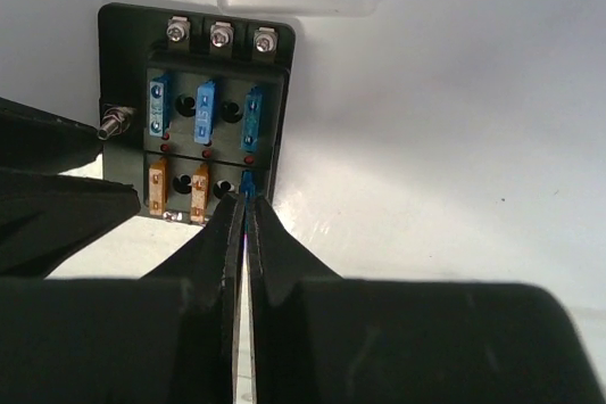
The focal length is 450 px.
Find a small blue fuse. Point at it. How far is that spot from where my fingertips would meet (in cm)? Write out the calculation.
Where the fingertips would meet: at (236, 204), depth ≈ 14.9 cm
Small blue fuse: at (160, 107), depth ≈ 15.5 cm
Forward = object depth - fingertip depth = 15.5 - 14.9 = 0.6 cm
Right of the fingertips ≈ -2.6 cm
Down from the fingertips ≈ -3.3 cm
Straight-line distance = √(forward² + right² + down²) = √(0.6² + (-2.6)² + (-3.3)²) = 4.2 cm
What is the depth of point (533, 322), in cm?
3.2
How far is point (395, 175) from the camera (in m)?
0.171
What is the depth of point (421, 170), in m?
0.168
